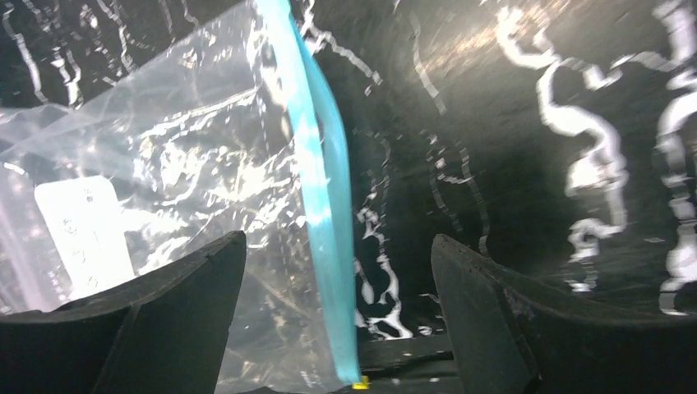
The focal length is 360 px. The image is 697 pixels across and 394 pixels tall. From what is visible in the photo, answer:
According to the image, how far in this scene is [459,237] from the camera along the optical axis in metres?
0.202

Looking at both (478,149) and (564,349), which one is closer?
(564,349)

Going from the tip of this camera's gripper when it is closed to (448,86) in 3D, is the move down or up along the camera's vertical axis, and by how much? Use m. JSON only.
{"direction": "up", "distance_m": 0.077}

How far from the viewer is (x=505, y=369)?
0.083 m

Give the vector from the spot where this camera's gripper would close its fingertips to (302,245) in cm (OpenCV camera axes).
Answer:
(-2.5, 1.3, 9.4)

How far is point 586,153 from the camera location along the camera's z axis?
0.170 meters

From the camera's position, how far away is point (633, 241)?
171 millimetres

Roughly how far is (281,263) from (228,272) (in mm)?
125

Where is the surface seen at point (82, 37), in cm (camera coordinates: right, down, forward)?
(-20.4, -12.9, 27.6)

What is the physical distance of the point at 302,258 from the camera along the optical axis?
0.247 metres

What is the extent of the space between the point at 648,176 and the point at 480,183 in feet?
0.240

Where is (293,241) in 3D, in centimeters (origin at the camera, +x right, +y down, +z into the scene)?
(-3.3, 2.8, 24.5)

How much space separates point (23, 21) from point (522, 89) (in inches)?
15.39

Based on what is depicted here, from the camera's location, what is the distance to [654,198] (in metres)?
0.163

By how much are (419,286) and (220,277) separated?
0.134 meters

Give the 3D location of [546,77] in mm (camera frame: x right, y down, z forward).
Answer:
(98, -59, 168)

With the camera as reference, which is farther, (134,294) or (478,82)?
(478,82)

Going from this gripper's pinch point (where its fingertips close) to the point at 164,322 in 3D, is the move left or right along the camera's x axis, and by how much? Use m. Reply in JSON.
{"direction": "left", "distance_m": 0.040}

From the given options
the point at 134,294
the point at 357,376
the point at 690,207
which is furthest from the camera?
the point at 357,376

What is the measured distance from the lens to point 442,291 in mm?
135

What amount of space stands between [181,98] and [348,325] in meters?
0.187

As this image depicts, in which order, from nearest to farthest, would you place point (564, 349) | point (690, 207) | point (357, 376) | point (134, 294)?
point (564, 349)
point (134, 294)
point (690, 207)
point (357, 376)

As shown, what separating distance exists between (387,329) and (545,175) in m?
0.134

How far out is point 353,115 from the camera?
208mm

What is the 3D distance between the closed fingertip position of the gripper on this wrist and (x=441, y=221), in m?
0.081

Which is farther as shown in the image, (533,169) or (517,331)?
(533,169)

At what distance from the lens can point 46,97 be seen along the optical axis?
1.015 ft
